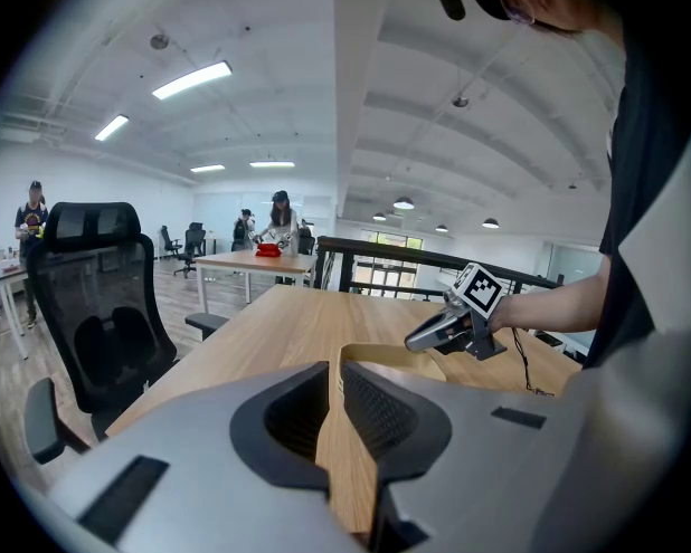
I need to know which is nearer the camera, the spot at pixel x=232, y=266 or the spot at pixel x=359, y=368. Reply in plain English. The spot at pixel x=359, y=368 is in front.
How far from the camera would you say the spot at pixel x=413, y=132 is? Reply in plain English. Around 2.97 metres.
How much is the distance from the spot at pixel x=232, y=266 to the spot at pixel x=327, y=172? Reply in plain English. roughly 4.74 metres
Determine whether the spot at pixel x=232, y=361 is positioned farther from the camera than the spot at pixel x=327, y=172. nope
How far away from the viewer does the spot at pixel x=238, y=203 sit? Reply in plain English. Somewhere near 4.84 metres.
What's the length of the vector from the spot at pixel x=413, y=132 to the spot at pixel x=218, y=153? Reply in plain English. They're about 5.65 metres apart.
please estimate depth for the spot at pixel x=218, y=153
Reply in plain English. It's about 3.88 metres away.
